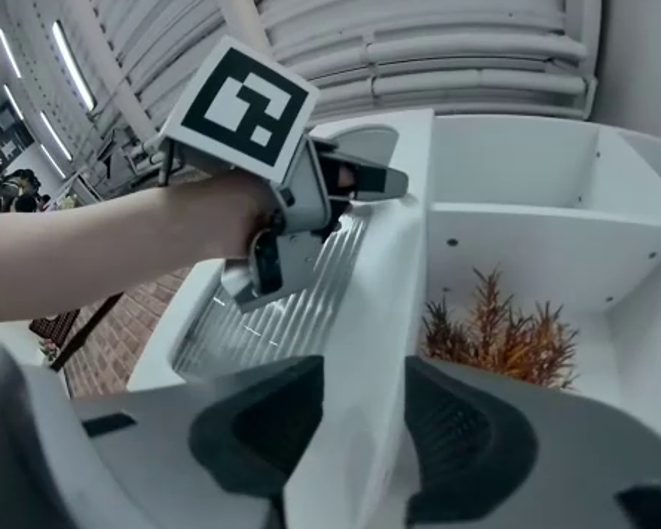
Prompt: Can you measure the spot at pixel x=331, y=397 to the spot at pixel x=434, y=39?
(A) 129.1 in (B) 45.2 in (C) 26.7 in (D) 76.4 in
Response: (B)

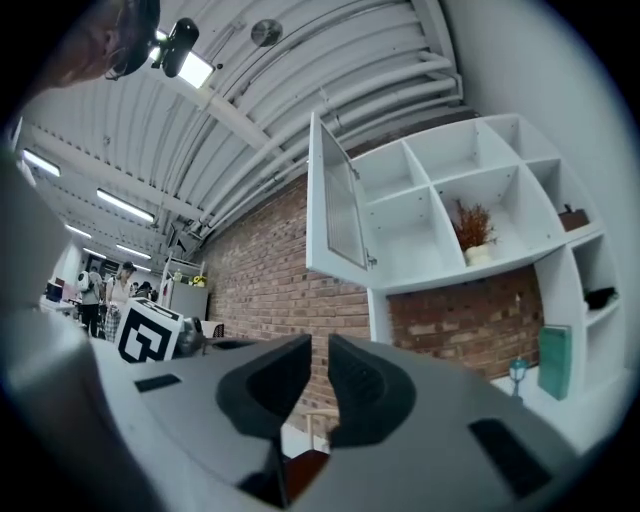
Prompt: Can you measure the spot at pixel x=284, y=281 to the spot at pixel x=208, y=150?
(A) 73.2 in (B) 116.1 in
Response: (A)

